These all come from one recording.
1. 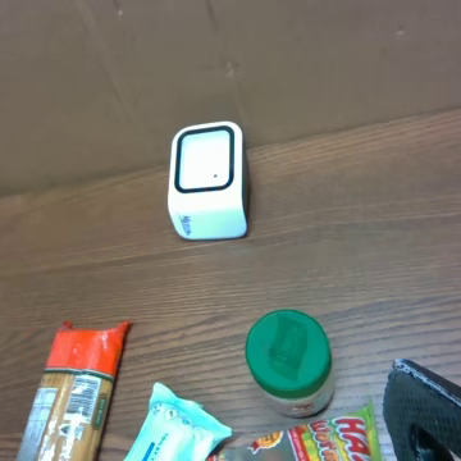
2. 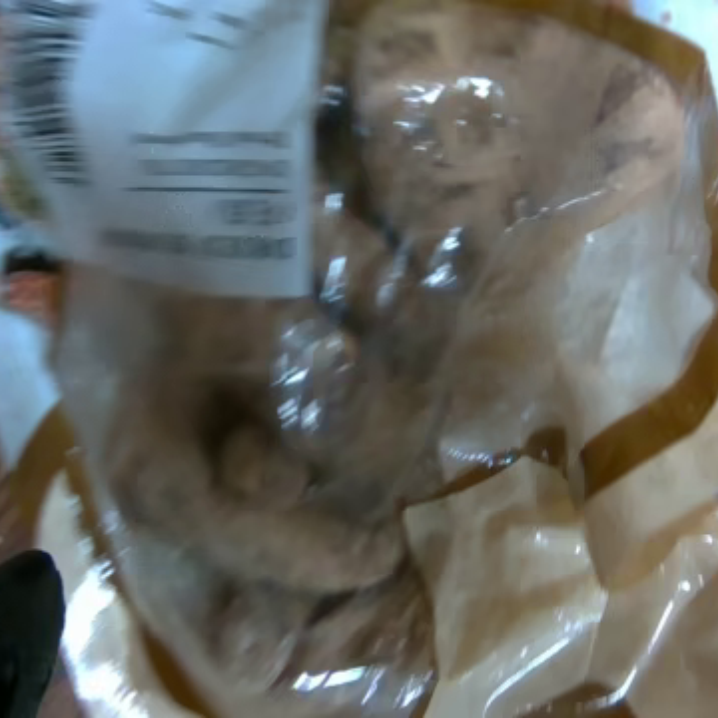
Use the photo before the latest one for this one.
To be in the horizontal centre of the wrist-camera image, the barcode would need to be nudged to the right.
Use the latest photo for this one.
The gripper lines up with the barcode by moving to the left.
